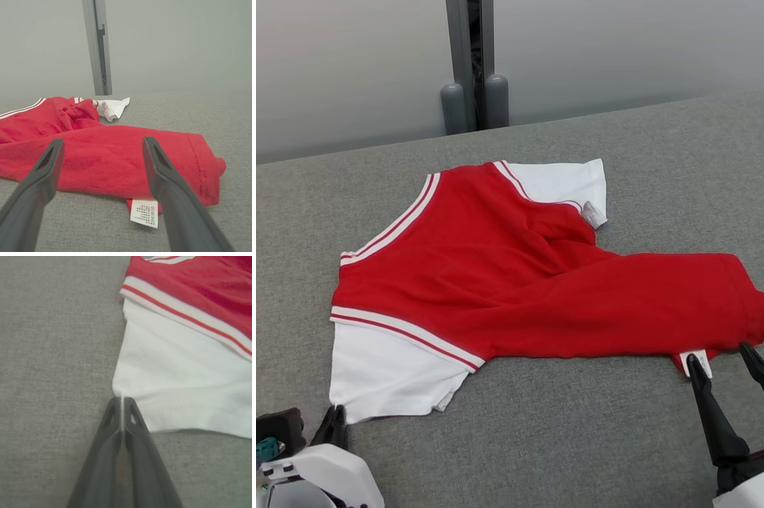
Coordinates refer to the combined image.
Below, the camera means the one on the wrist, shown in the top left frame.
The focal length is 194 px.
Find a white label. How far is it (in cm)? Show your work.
Location: (145, 213)
Opposite edges: (130, 213), (157, 214)
Span in the image = sqrt((157 - 130)**2 + (214 - 213)**2) = 27 px
Real span ~ 2.6 cm
Depth = focal length * real span / span in the image = 194 * 2.6 / 27 = 18.7 cm
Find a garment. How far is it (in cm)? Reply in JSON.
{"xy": [92, 145], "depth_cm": 24.0}
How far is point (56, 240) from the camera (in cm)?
18.5
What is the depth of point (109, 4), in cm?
61.7
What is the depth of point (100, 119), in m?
0.35
